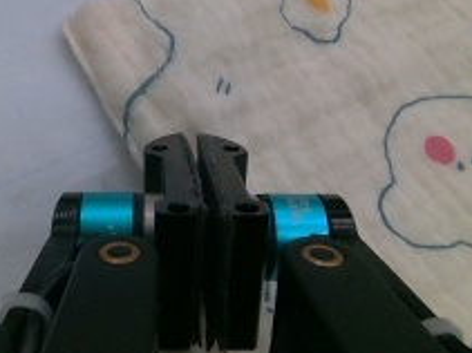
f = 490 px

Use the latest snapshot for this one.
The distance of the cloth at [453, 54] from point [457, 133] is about 1.1 inches.
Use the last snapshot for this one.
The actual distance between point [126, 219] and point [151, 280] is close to 0.7 inches.
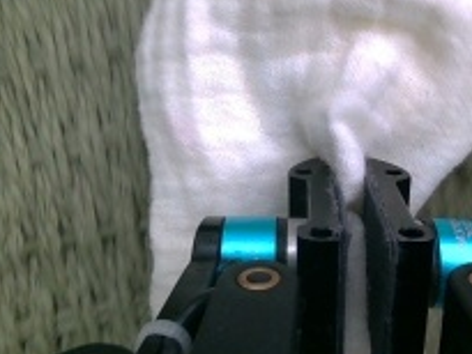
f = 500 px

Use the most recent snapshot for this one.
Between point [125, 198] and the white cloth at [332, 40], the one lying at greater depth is point [125, 198].
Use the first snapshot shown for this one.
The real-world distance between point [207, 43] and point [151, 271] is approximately 3.1 inches.
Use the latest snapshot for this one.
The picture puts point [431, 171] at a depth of 4.2 inches.
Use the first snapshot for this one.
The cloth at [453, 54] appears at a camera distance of 6.0 inches.
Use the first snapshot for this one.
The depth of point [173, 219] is 3.0 inches.
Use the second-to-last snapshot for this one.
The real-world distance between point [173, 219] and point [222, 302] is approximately 0.6 inches.
